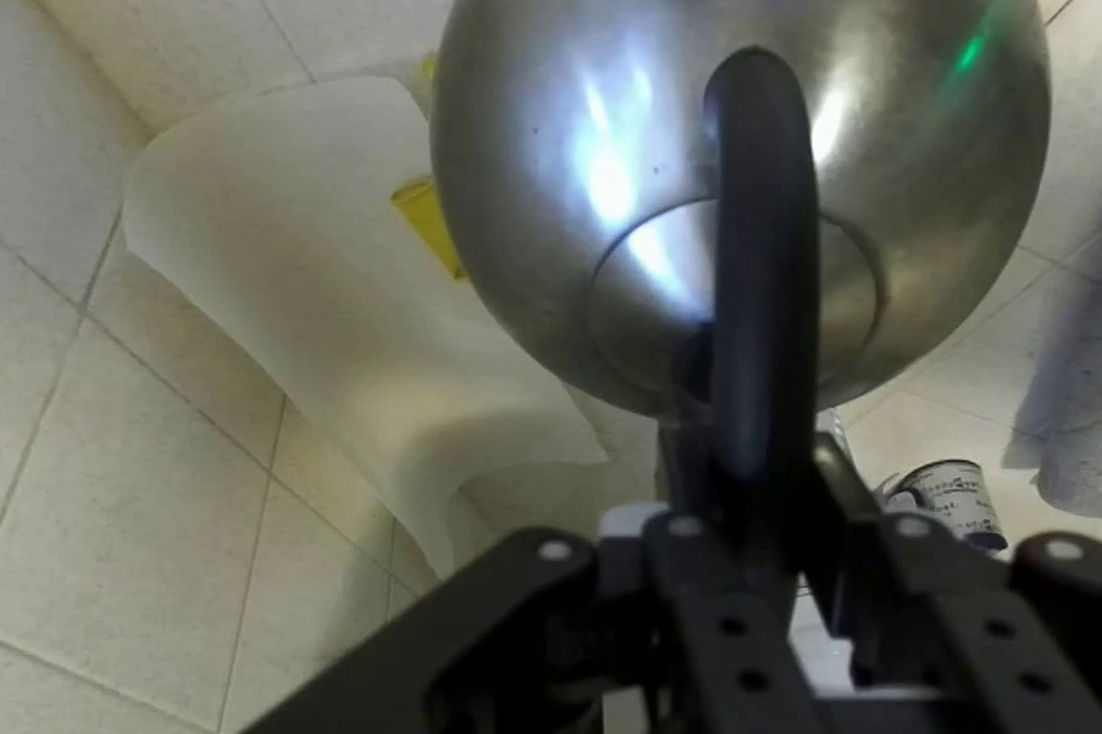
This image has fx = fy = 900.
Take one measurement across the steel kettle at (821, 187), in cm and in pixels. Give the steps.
Real size ≈ 15.8 cm
Edge pixels: (437, 187), (1036, 187)
Apparent size = 1036 - 437 = 599 px
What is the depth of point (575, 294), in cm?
23.1
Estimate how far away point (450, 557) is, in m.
0.526
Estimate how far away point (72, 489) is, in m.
0.276
